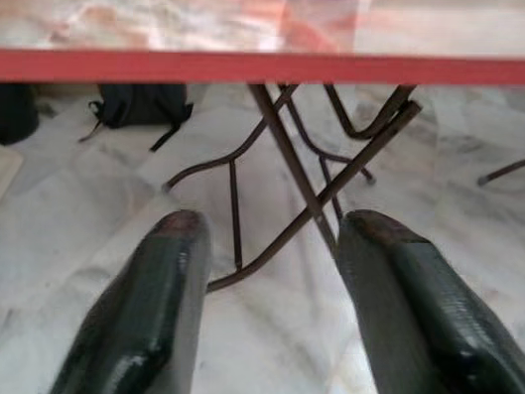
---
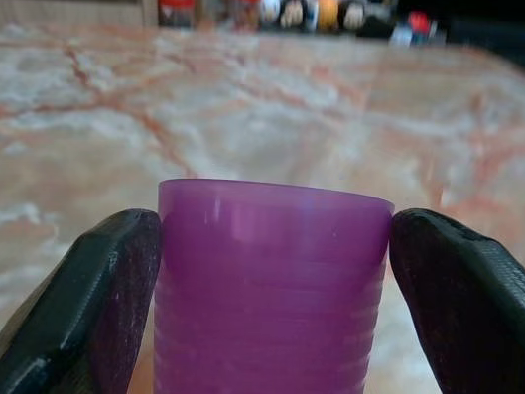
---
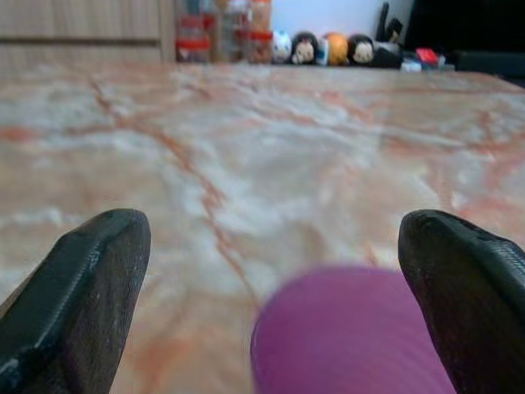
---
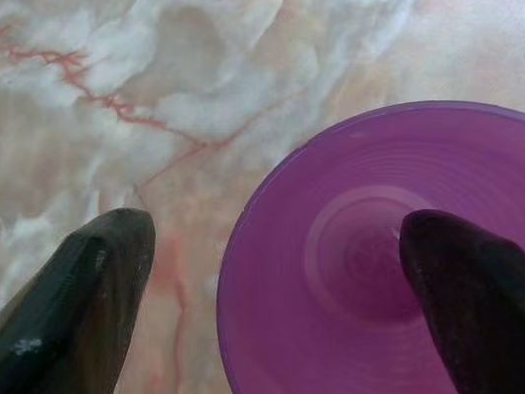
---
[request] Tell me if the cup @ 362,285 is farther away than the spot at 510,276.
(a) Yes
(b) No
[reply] a
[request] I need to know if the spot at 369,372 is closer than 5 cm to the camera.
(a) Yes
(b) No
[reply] b
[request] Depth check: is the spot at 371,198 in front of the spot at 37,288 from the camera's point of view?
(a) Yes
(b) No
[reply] b
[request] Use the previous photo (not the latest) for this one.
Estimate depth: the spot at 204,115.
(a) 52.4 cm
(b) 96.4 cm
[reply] a
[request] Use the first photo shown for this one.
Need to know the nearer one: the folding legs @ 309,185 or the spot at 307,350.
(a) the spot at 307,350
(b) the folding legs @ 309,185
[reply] b
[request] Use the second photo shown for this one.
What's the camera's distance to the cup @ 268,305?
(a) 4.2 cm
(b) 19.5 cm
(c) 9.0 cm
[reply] c
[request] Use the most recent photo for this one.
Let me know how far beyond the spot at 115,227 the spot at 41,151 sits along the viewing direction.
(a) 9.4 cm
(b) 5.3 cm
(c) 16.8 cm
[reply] c
